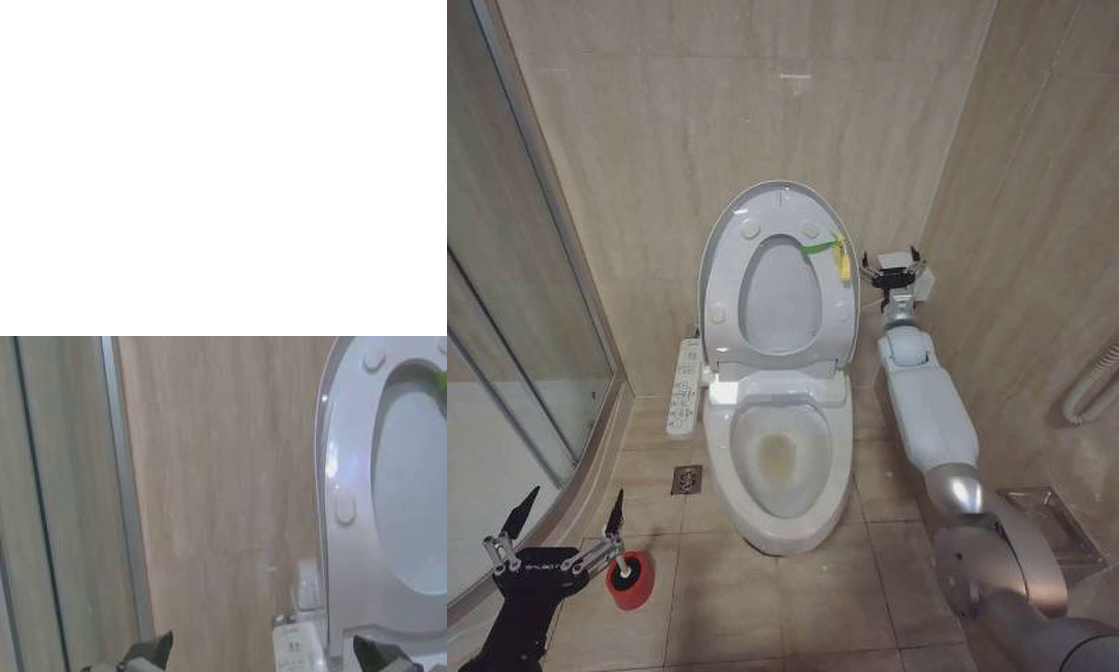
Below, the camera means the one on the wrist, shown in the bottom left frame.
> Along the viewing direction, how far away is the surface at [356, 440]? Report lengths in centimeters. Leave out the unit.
62.9
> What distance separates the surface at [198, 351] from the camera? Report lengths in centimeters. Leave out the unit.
94.7
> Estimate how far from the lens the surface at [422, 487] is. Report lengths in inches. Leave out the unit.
26.2
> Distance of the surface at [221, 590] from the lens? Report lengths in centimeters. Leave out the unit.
100.6
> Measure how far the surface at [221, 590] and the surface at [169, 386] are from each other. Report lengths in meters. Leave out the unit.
0.413
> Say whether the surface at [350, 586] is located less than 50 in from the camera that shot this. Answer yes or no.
yes
